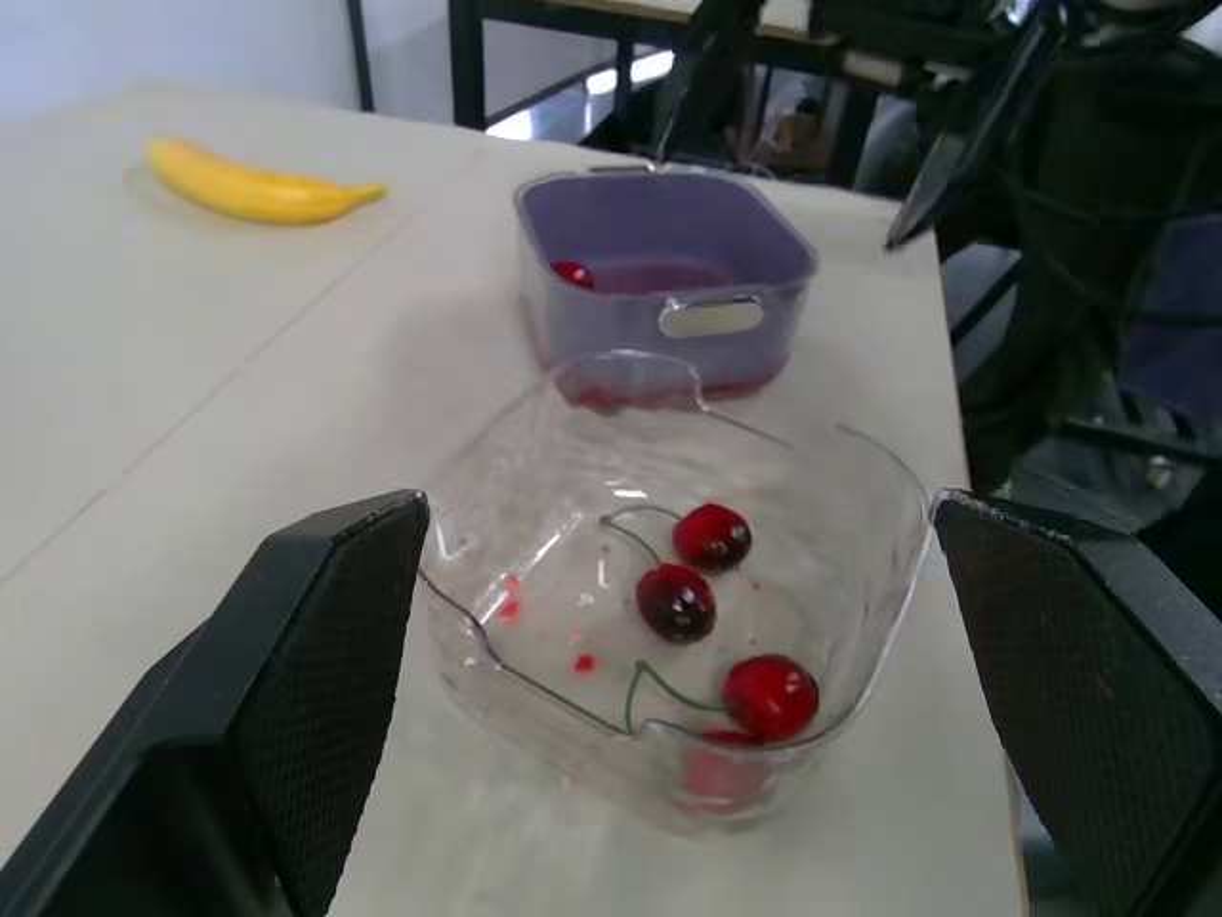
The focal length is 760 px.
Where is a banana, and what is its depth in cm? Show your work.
Location: (258, 188)
Edge pixels: (149, 166), (352, 210)
Size in pixels = √((352 − 149)² + (210 − 166)²) = 208 px
True size ≈ 15.6 cm
Distance = focal length × true size / size in pixels = 760 × 15.6 / 208 = 57.0 cm
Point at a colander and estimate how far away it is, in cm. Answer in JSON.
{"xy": [764, 268], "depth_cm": 45.0}
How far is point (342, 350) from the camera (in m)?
0.428
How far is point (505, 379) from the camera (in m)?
0.414
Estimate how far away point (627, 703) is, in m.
0.275
